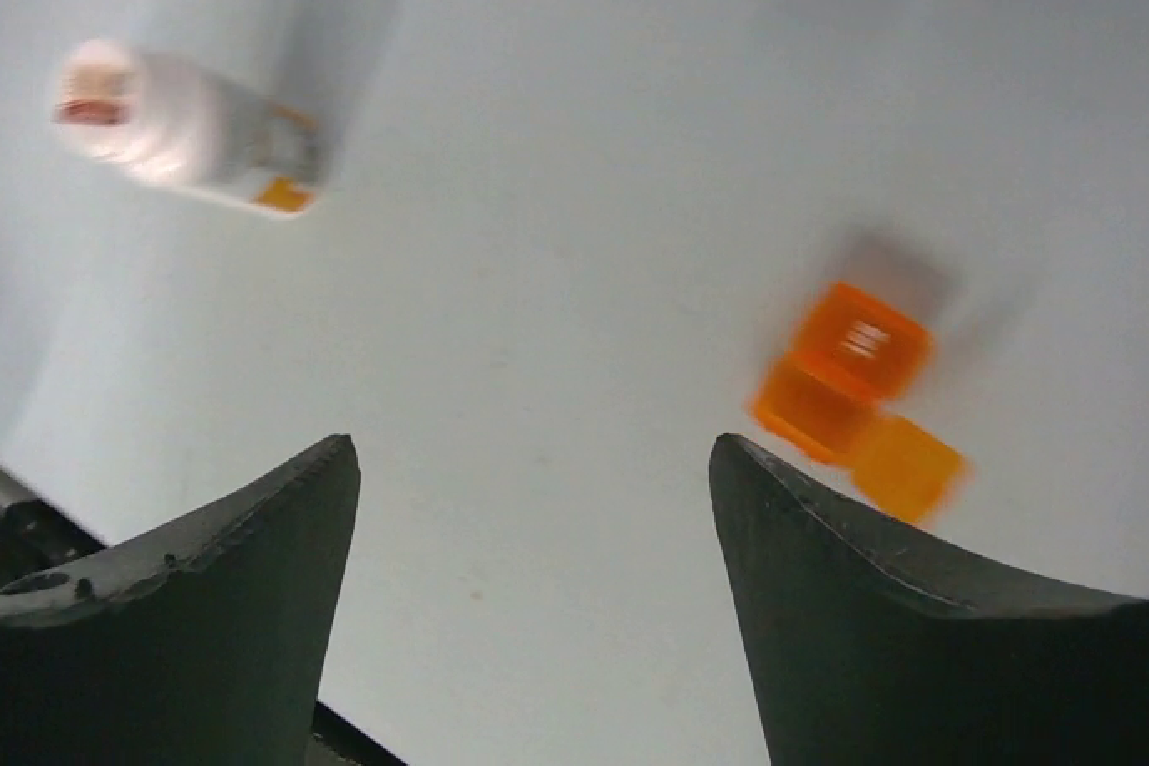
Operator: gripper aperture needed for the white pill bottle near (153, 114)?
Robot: roughly 4.5 centimetres
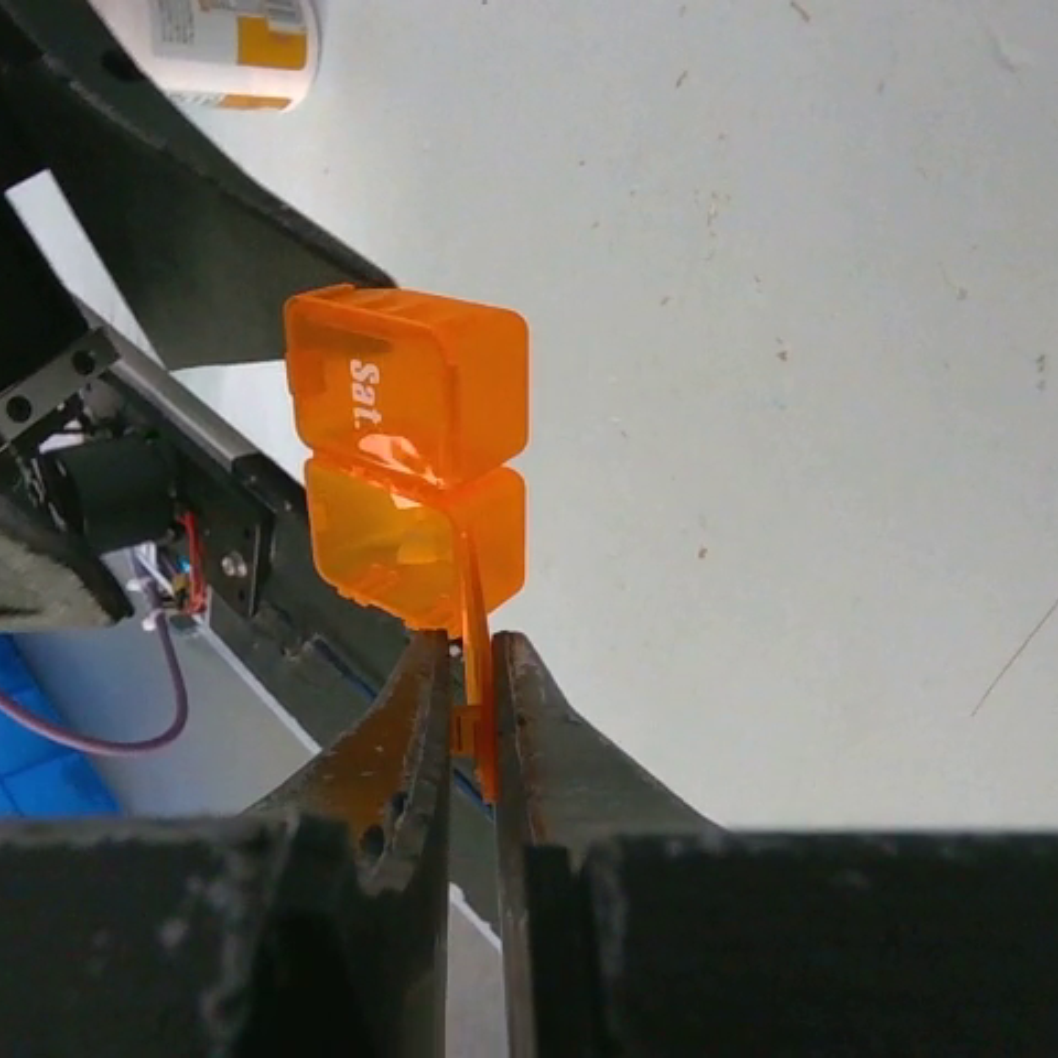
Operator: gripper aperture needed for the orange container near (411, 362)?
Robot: roughly 3.0 centimetres
